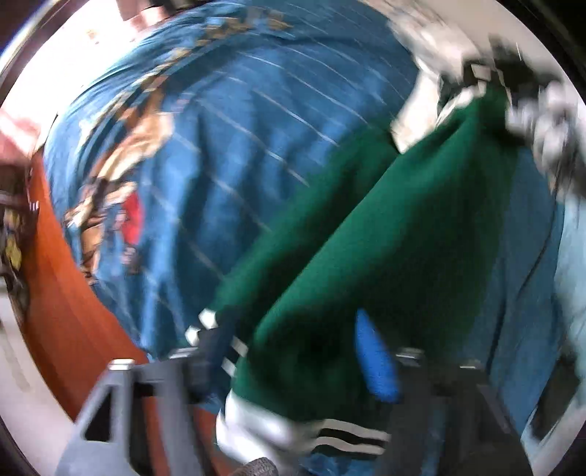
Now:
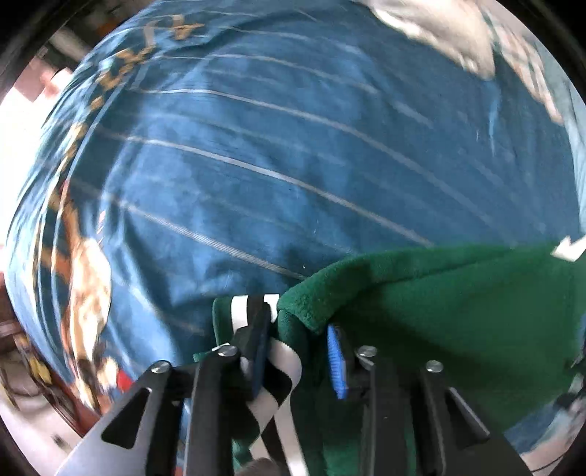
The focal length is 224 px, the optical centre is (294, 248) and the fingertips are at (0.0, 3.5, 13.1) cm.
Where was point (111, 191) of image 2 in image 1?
[195, 92]
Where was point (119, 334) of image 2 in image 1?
[153, 165]
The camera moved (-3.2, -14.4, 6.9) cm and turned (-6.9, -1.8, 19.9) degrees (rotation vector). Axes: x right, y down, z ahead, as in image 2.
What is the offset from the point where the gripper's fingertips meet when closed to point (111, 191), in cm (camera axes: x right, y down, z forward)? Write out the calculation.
In image 1: (195, 92)
Lens distortion: too large to triangulate
Depth ≈ 16.6 cm
Right of the camera ≈ -18.6 cm
Down from the camera ≈ -5.8 cm
Offset = (right, down, depth) - fingertips = (-18.6, -5.8, 16.6) - (0.0, 3.5, 13.1) = (-18.6, -9.3, 3.5) cm
Is that point where the fingertips would close? no
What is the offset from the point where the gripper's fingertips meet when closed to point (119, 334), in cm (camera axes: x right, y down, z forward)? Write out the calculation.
In image 1: (153, 165)
Lens distortion: too large to triangulate
Depth ≈ 15.3 cm
Right of the camera ≈ -16.7 cm
Down from the camera ≈ 8.1 cm
Offset = (right, down, depth) - fingertips = (-16.7, 8.1, 15.3) - (0.0, 3.5, 13.1) = (-16.7, 4.6, 2.2) cm
Is that point where the fingertips would close? no
